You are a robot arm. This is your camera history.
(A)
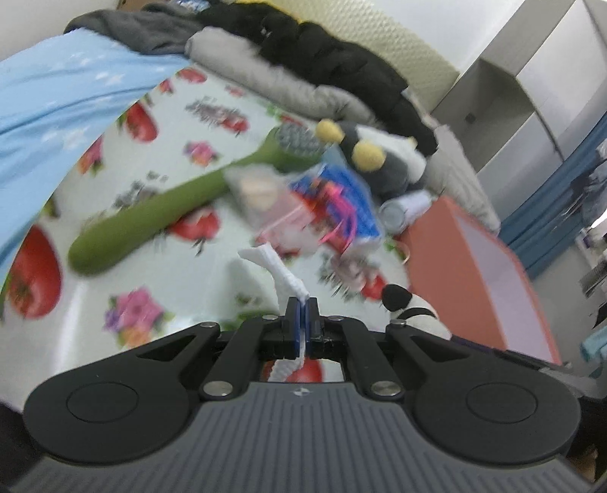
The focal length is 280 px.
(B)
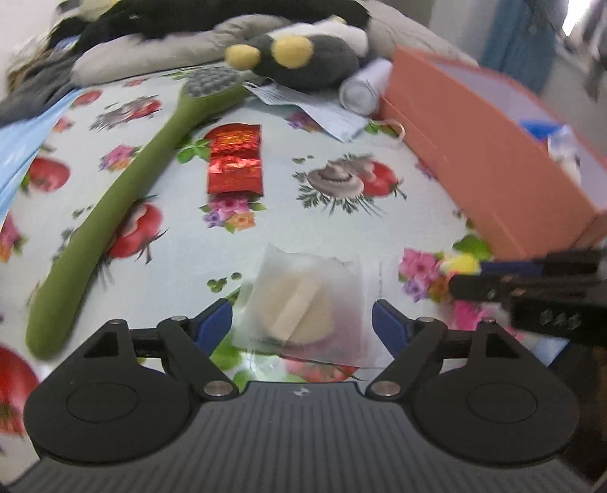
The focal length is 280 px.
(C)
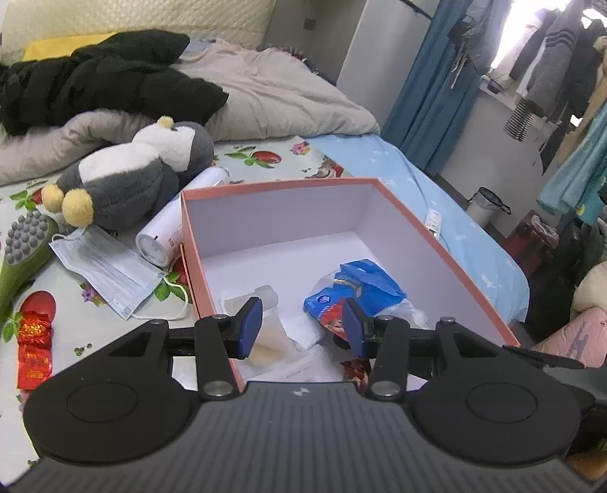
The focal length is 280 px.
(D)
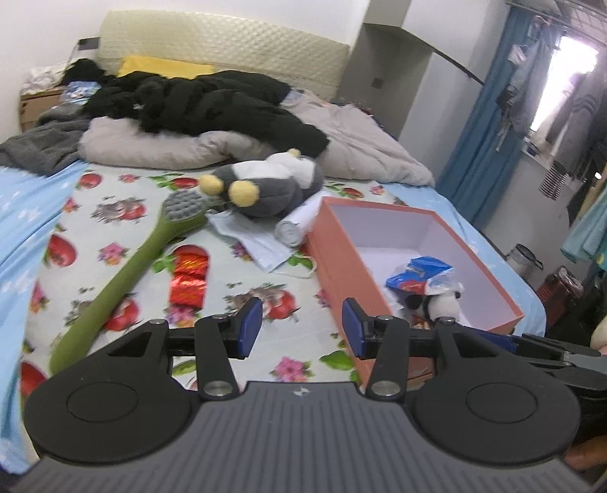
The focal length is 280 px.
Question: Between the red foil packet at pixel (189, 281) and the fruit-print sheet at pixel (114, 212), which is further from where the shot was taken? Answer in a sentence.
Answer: The fruit-print sheet is deeper.

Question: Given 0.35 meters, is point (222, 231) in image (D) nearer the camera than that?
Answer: no

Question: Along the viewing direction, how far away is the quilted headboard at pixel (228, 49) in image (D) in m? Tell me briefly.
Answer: 1.582 meters or so.

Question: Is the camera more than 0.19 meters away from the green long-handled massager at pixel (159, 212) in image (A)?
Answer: yes

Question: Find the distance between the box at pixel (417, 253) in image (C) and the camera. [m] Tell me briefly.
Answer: Estimated at 0.395 meters.

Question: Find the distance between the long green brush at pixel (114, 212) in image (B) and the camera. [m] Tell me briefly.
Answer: Looks like 0.212 meters.

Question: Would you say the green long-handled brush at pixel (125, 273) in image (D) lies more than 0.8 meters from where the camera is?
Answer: no

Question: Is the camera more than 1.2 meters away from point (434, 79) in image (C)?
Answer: yes

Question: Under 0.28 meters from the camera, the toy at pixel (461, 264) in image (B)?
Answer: yes

